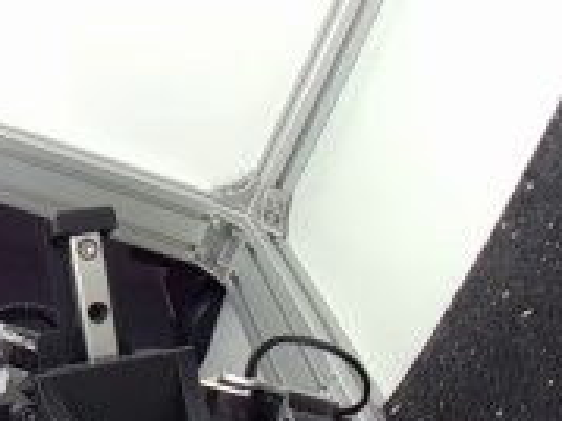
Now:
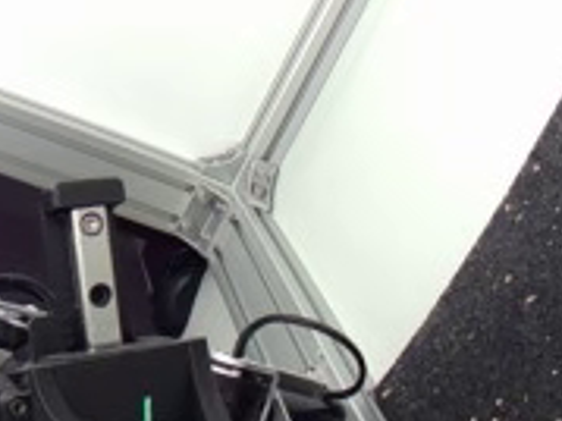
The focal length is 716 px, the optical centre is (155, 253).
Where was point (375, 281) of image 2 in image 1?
[383, 302]
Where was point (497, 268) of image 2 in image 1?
[495, 285]
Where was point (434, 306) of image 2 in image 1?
[438, 323]
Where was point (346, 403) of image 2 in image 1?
[356, 419]
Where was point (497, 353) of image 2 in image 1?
[497, 366]
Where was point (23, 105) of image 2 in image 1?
[41, 142]
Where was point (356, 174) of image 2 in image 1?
[364, 197]
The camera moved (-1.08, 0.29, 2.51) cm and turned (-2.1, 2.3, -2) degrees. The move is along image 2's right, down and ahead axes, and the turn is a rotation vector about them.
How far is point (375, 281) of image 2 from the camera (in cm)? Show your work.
Match in image 1: (383, 302)
Lens distortion: too large to triangulate
Depth ~ 56.0 cm
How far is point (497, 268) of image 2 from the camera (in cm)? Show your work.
Match in image 1: (495, 285)
Lens distortion: too large to triangulate
Depth ~ 41.7 cm
